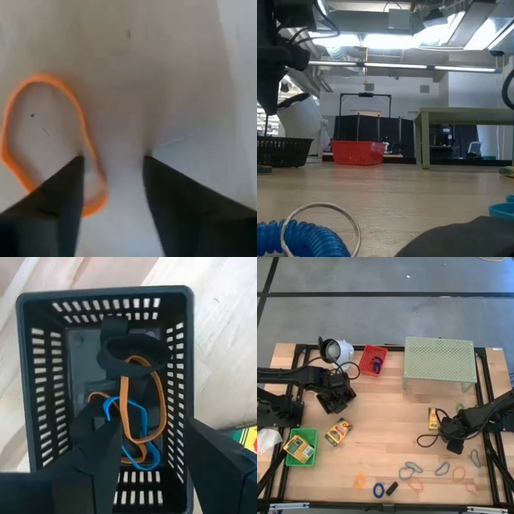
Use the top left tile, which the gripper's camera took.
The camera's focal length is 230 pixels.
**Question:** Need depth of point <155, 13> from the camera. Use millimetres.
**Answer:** 82

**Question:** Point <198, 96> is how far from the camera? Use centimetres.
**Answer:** 9.7

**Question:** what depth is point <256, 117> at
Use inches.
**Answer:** 4.1

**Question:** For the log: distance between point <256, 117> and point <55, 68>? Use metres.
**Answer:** 0.084

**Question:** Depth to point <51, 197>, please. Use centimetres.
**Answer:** 6.3

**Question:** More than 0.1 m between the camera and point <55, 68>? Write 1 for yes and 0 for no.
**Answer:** 0

